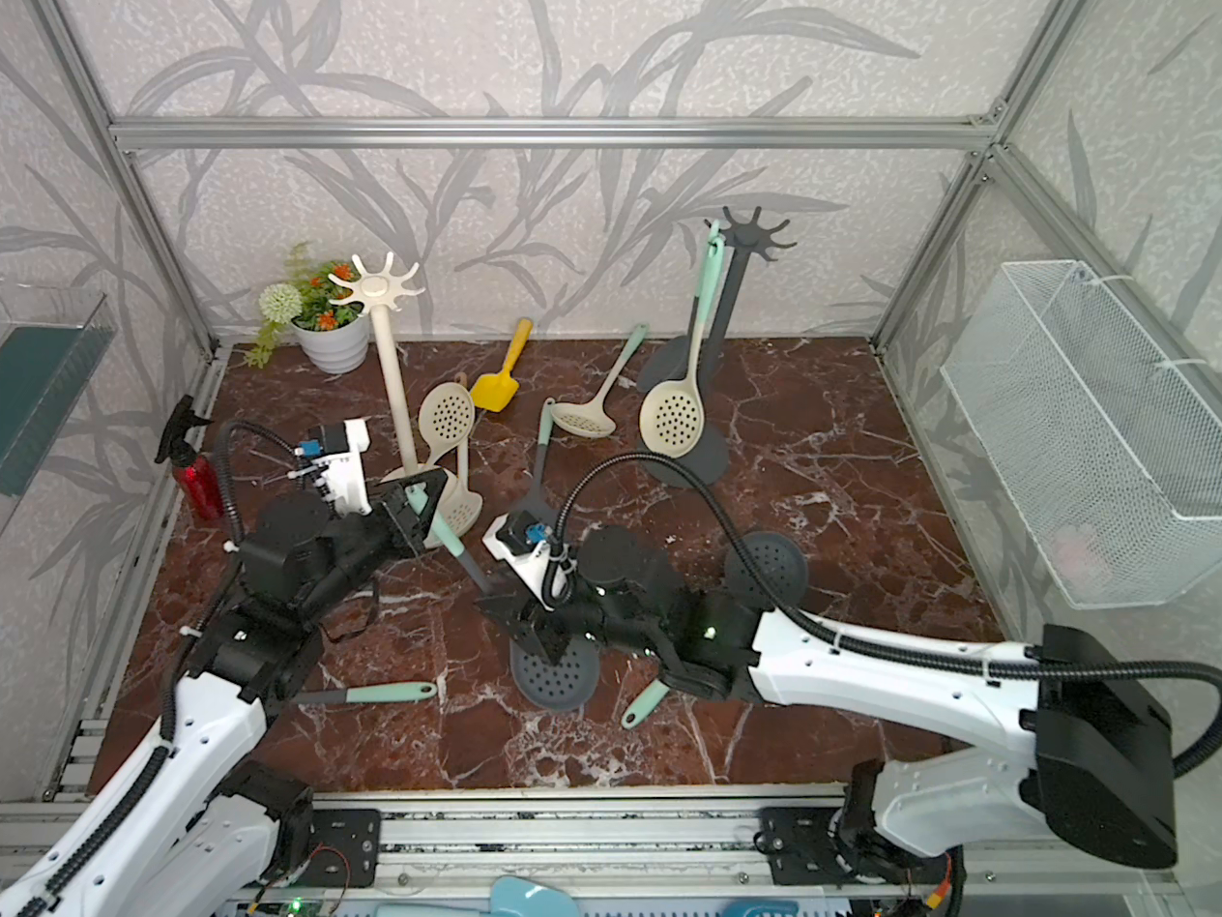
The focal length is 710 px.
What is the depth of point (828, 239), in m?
1.124
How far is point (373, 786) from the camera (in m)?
0.791
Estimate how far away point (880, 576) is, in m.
0.952
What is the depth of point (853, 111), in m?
0.965
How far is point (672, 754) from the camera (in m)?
0.815
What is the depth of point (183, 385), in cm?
121.9
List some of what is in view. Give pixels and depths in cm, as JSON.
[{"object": "yellow toy shovel", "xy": [491, 392], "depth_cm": 114.9}, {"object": "white wire mesh basket", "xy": [1148, 504], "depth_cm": 61.8}, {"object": "potted artificial plant", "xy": [329, 336], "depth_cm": 109.1}, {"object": "small cream skimmer green handle", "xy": [591, 418], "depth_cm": 111.4}]
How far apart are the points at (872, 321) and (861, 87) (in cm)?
44.4
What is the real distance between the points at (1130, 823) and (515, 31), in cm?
91.7
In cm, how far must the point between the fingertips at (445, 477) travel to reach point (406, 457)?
19.4
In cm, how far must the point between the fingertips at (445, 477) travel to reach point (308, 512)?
19.4
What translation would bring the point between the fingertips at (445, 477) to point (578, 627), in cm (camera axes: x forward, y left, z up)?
-9.7, -13.0, -12.5
